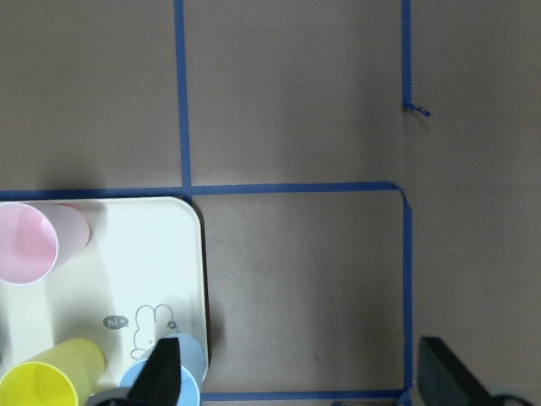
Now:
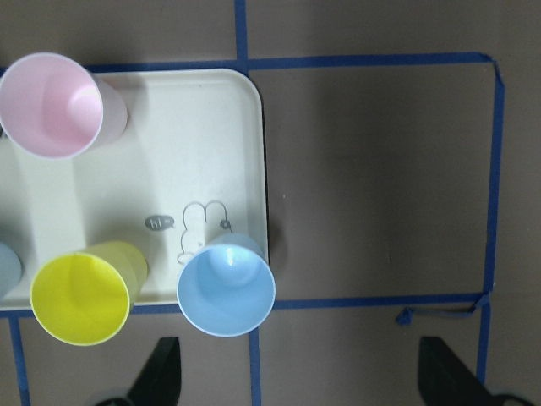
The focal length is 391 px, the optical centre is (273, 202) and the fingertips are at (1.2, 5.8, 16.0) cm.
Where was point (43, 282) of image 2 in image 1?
[10, 382]
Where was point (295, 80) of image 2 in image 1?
[231, 204]
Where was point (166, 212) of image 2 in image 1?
[122, 313]
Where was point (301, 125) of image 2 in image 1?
[236, 241]
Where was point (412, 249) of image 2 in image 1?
[337, 350]
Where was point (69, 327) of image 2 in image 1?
out of view
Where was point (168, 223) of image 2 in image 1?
[123, 323]
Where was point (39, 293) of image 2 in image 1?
[5, 392]
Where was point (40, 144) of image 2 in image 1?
[14, 266]
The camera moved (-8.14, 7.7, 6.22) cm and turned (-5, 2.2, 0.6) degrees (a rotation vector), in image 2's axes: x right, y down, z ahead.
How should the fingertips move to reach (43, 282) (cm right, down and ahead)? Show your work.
In image 1: (10, 382)
Lens distortion: small
With the camera's turn undone = (10, 382) rotated by (5, -2.2, -0.6) degrees = (-1, 349)
Disparity in y = 349 - 282 = 67 px
Pixels from centre = 349 - 202 = 147 px
Depth = (focal length * move down - pixels from centre * move ahead) / disparity = (391 * 7.7 - 147 * 6.22) / 67 = (3010.7 - 914.34) / 67 = 2096.36 / 67 = 31.3 cm
Right of the camera = (x - centre x) * depth / focal length = (43 - 273) * 31.3 / 391 = -18.4 cm
Down from the camera = (y - centre y) * depth / focal length = (282 - 202) * 31.3 / 391 = 6.4 cm
Offset = (right, down, depth) - fingertips = (-18.4, 6.4, 31.3) - (1.2, 5.8, 16.0) = (-19.6, 0.6, 15.3) cm
Would the fingertips close on that exact spot? no
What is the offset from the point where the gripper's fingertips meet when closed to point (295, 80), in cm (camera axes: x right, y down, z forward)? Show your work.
In image 1: (231, 204)
Lens distortion: small
With the camera's turn undone = (231, 204) rotated by (5, -2.2, -0.6) degrees = (215, 170)
Disparity in y = 170 - 80 = 90 px
Pixels from centre = 170 - 202 = -32 px
Depth = (focal length * move down - pixels from centre * move ahead) / disparity = (391 * 7.7 - (-32) * 6.22) / 90 = (3010.7 - (-199.04)) / 90 = 3209.74 / 90 = 35.7 cm
Right of the camera = (x - centre x) * depth / focal length = (295 - 273) * 35.7 / 391 = 2.0 cm
Down from the camera = (y - centre y) * depth / focal length = (80 - 202) * 35.7 / 391 = -11.1 cm
Offset = (right, down, depth) - fingertips = (2.0, -11.1, 35.7) - (1.2, 5.8, 16.0) = (0.8, -16.9, 19.7) cm
Would the fingertips close on that exact spot? no
